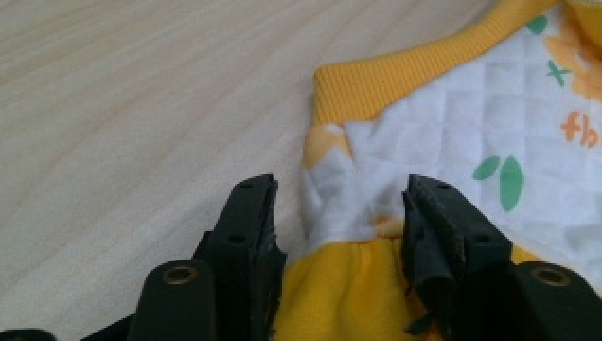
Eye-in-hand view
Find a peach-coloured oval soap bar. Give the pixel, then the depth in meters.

I can't spot any peach-coloured oval soap bar.

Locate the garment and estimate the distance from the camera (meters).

(568, 152), 0.115 m

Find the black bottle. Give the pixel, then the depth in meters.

I don't see any black bottle in this image.

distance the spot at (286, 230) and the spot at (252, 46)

approximately 0.074 m

